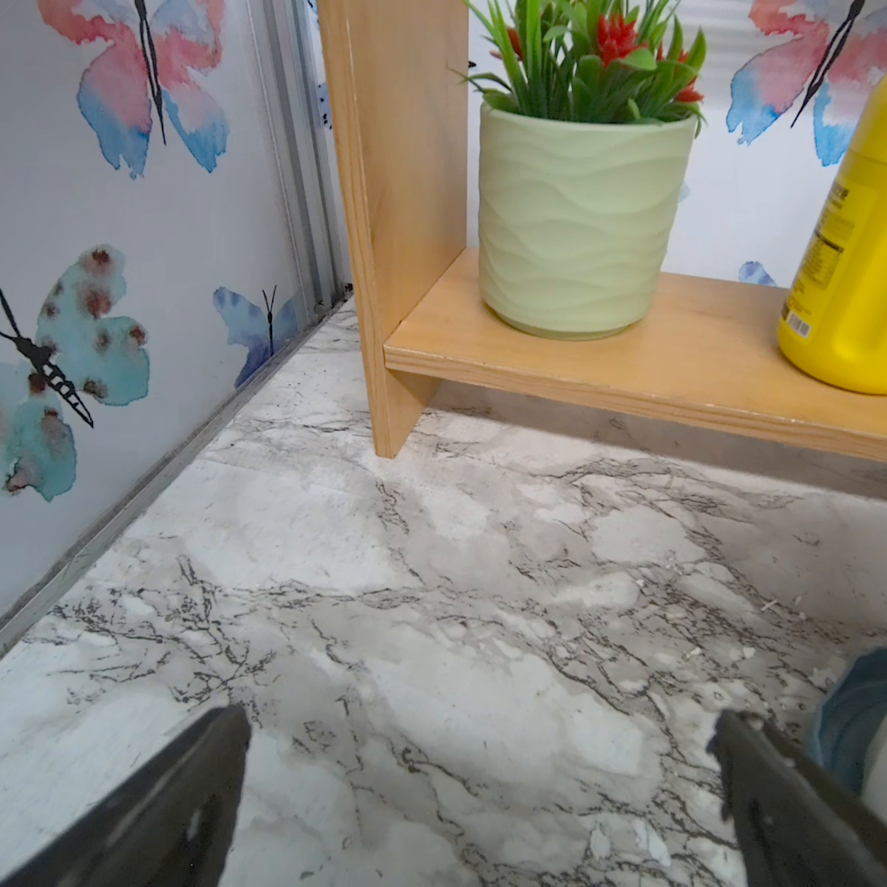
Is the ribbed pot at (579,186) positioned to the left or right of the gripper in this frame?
Right
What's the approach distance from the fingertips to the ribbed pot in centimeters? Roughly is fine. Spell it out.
Seventeen centimetres
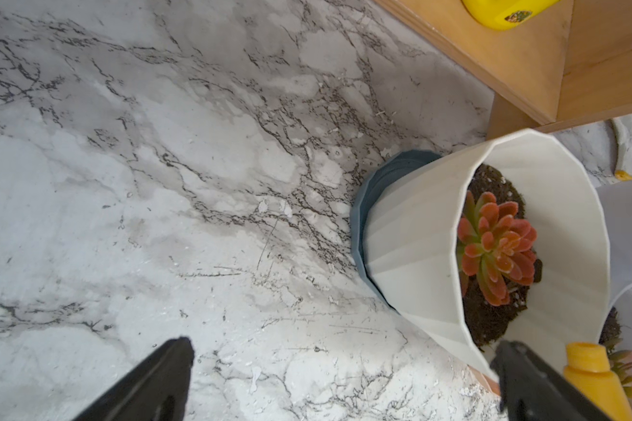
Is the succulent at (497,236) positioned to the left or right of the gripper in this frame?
Right
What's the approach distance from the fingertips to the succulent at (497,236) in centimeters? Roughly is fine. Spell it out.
Ten centimetres
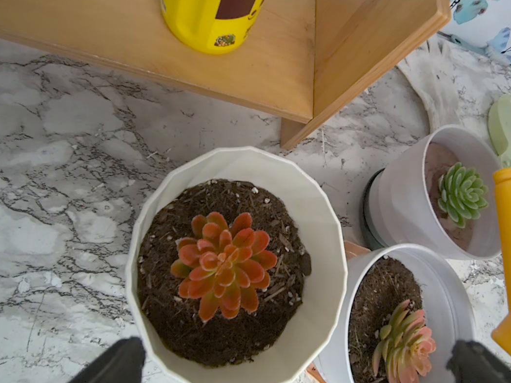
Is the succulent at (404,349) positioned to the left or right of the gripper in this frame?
Right
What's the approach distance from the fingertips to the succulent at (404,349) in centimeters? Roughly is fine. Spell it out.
Eleven centimetres
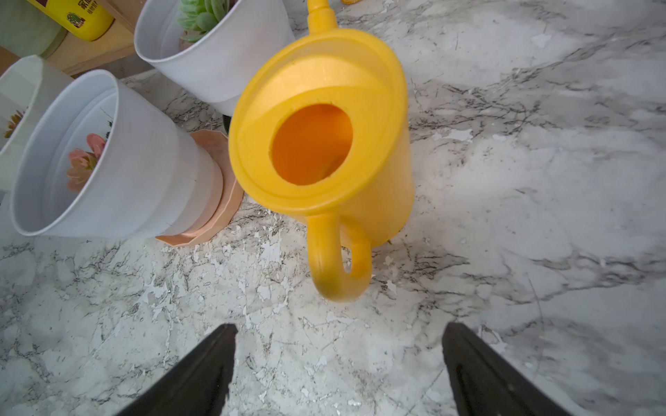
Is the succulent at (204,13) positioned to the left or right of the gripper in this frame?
Left
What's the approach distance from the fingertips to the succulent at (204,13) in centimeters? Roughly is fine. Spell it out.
Seventeen centimetres
